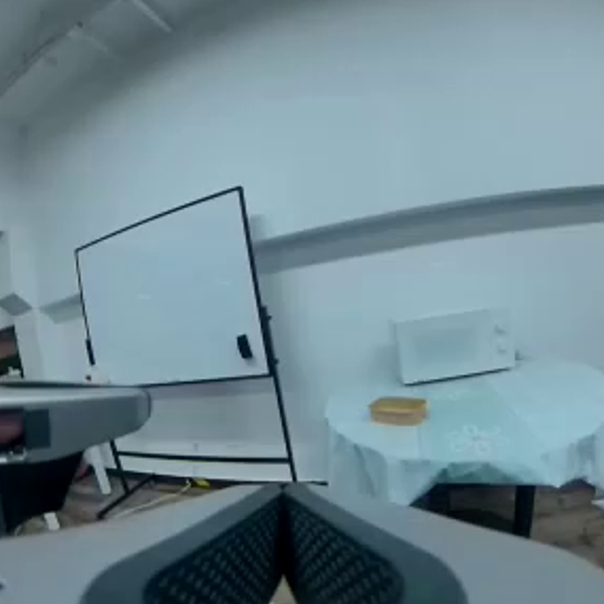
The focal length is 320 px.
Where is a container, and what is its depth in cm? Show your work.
Pixel: (399, 412)
Endpoints: (369, 411), (427, 411)
Size in pixels = 427 - 369 = 58 px
Actual size ~ 16.6 cm
Depth = focal length * actual size / size in pixels = 320 * 16.6 / 58 = 91.6 cm
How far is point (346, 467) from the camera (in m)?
0.879
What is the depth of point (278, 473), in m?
1.810
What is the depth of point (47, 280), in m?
2.114
